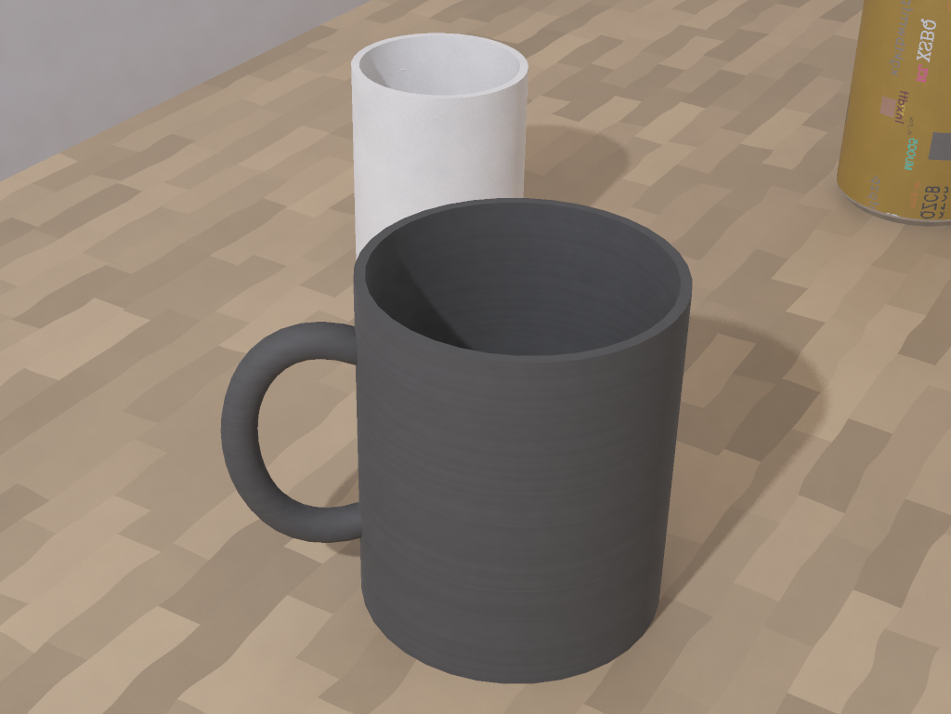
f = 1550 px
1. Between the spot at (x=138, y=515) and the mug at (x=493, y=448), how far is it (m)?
0.150
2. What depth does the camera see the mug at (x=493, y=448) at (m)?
0.379
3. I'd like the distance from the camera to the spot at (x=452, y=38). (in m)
0.598
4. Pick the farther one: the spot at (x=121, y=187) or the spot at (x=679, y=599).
spot at (x=121, y=187)
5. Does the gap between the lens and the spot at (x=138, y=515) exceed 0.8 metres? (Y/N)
N
